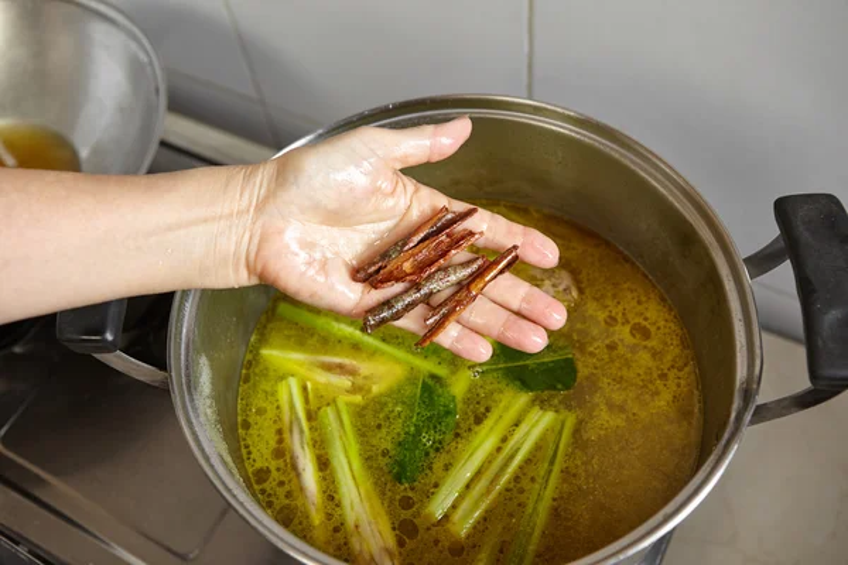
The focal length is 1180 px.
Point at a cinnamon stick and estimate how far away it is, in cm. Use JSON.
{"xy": [420, 293], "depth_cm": 66.5}
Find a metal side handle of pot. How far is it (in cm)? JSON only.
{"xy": [816, 293], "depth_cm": 56.5}
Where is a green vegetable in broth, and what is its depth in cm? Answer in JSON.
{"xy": [354, 336], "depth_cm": 72.0}
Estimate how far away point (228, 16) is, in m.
0.778
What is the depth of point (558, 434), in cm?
67.7
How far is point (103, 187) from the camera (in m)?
0.619
